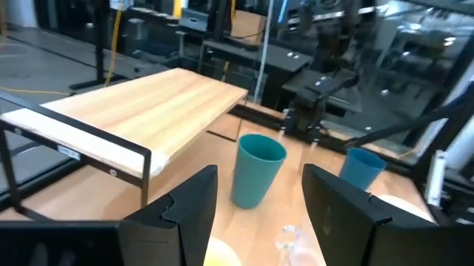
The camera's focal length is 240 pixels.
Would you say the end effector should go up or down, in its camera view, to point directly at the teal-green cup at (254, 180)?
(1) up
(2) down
(2)
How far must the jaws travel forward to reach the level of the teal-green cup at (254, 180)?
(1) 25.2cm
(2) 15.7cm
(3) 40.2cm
(1)
